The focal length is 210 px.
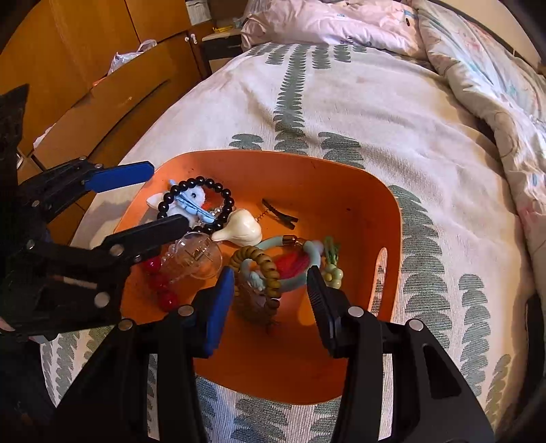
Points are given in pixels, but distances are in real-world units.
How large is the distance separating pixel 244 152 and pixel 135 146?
305mm

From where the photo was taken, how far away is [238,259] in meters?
0.14

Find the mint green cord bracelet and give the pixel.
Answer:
[299, 278]

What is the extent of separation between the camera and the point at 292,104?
0.32m

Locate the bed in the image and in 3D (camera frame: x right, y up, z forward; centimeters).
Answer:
[341, 102], at (11.8, 19.2, 29.6)

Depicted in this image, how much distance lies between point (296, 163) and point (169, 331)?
5.26 inches

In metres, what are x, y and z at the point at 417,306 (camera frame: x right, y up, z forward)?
(0.114, -0.067, 0.123)

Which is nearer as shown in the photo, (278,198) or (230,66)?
(278,198)

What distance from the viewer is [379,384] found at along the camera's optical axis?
0.131ft

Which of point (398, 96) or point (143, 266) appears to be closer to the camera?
point (143, 266)

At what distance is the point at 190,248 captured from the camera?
6.35 inches

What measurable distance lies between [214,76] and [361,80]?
1.217 ft

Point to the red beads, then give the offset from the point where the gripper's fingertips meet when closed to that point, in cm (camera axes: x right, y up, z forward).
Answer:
(160,283), offset (-9.6, -2.0, 3.2)

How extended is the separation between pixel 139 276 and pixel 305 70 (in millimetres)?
510

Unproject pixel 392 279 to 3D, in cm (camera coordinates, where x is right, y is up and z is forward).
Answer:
(6.3, -3.1, 9.2)

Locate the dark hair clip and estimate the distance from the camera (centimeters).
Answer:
(282,217), 19.2 centimeters

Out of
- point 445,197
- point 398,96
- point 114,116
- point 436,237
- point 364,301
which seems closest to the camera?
point 364,301

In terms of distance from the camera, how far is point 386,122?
0.835 ft

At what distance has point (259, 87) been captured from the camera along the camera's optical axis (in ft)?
1.15

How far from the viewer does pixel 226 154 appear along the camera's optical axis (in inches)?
6.63

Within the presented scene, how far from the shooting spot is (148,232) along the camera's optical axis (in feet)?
0.34

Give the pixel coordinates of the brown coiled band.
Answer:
[259, 269]

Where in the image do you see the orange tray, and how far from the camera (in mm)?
[341, 191], 152 mm
